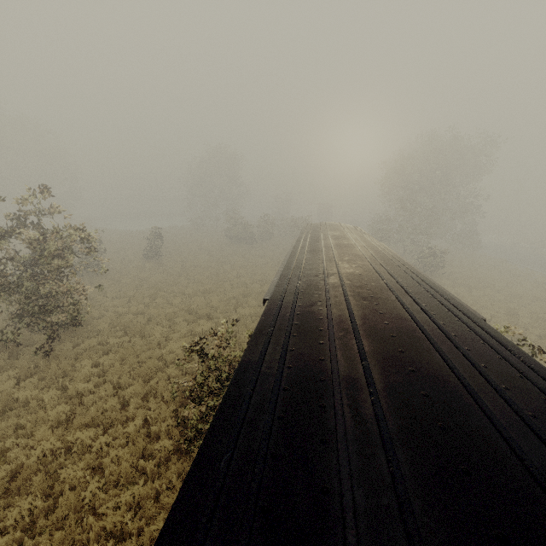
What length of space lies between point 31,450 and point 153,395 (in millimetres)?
3528

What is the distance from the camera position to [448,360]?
2.77 metres

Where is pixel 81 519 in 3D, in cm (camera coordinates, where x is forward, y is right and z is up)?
(625, -439, -564)

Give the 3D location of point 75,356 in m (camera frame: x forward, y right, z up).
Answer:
(11.99, -8.68, -3.65)

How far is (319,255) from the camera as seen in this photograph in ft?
25.6

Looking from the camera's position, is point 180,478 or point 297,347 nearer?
point 297,347

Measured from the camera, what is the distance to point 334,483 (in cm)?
162

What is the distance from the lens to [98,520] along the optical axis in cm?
567

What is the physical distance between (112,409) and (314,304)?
28.4 ft

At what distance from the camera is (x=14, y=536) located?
564 cm

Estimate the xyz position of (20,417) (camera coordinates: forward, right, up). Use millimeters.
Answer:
(8703, -8037, -4610)

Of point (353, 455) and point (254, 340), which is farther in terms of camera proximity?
point (254, 340)

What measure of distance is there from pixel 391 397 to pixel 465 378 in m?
0.83

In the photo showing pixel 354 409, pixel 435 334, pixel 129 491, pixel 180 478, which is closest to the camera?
pixel 354 409

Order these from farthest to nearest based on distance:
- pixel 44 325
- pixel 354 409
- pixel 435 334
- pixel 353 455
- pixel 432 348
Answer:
1. pixel 44 325
2. pixel 435 334
3. pixel 432 348
4. pixel 354 409
5. pixel 353 455

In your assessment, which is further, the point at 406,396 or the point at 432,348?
the point at 432,348

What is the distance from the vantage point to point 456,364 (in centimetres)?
277

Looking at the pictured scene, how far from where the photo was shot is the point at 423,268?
90.2ft

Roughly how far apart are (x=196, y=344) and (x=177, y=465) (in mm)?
3081

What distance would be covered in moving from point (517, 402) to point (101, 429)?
10461 millimetres

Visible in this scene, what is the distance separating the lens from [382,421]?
6.49 ft

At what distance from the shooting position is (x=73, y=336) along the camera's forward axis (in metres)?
13.4
